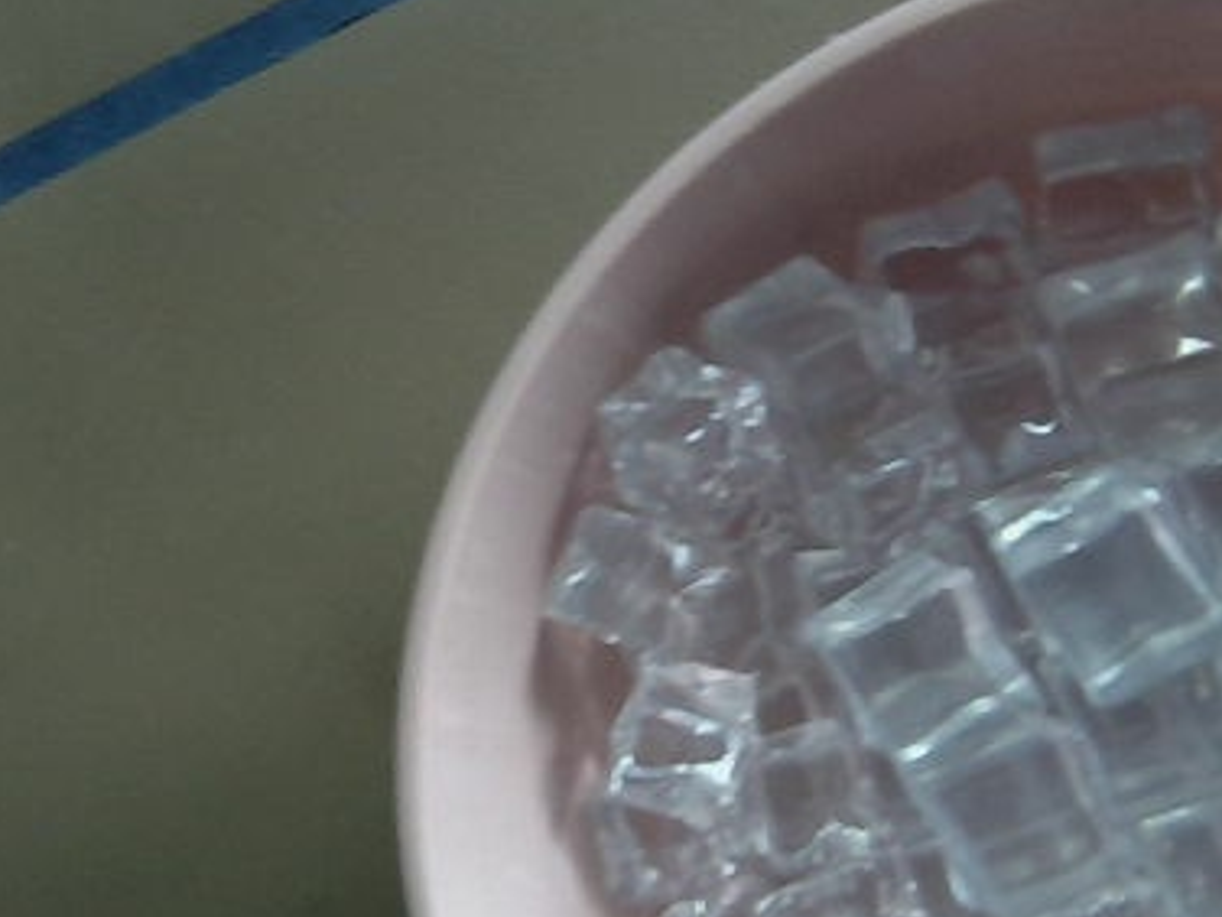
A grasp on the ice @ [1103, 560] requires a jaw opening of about 2.5 centimetres.
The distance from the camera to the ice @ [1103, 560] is 21.4 centimetres.
